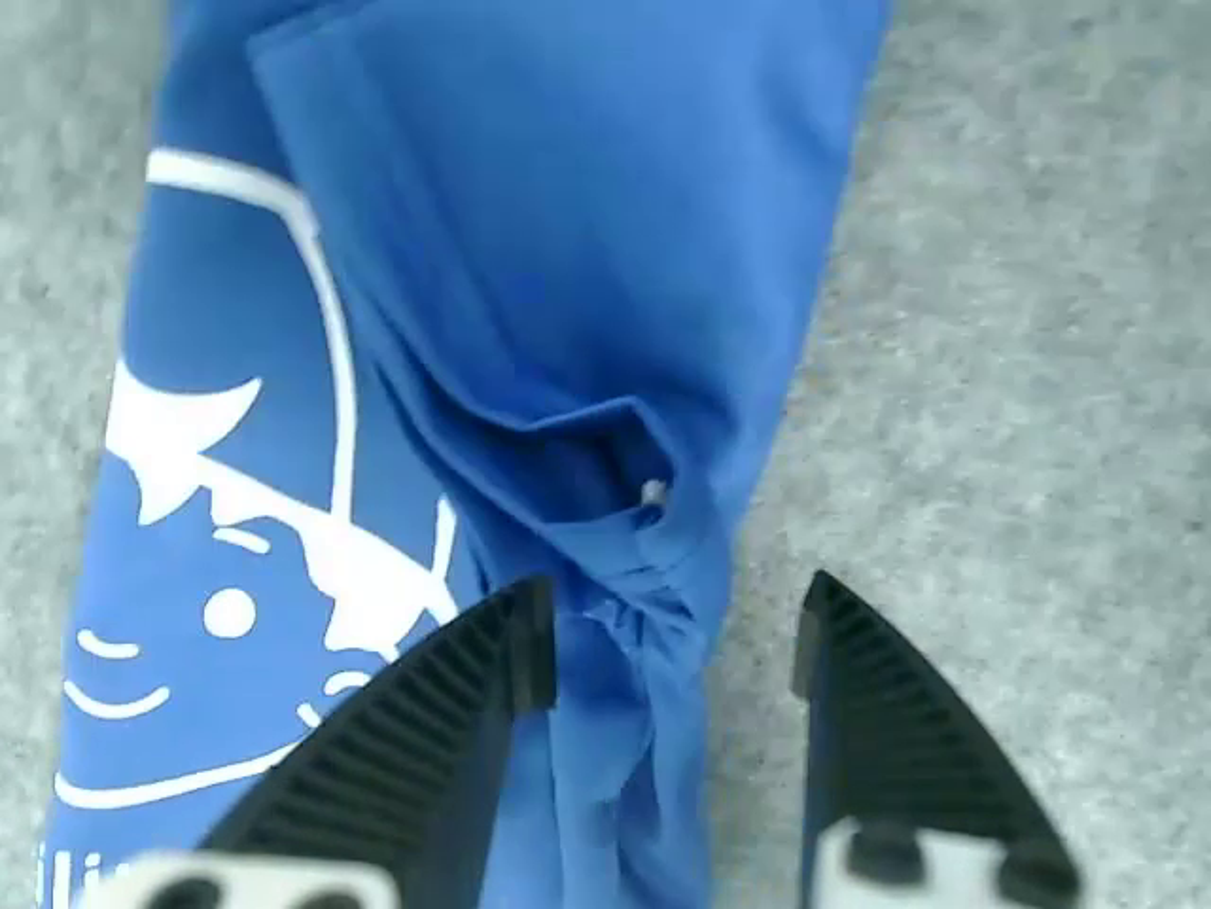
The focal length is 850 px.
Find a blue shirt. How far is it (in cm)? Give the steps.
Pixel: (570, 285)
Edge pixels: (113, 396), (746, 501)
Span in the image = √((746 - 113)² + (501 - 396)²) = 642 px
Real span ≈ 11.5 cm
Distance = focal length · real span / span in the image = 850 · 11.5 / 642 = 15.2 cm
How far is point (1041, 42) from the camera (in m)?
0.146
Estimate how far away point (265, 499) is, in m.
0.162
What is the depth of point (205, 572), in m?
0.169
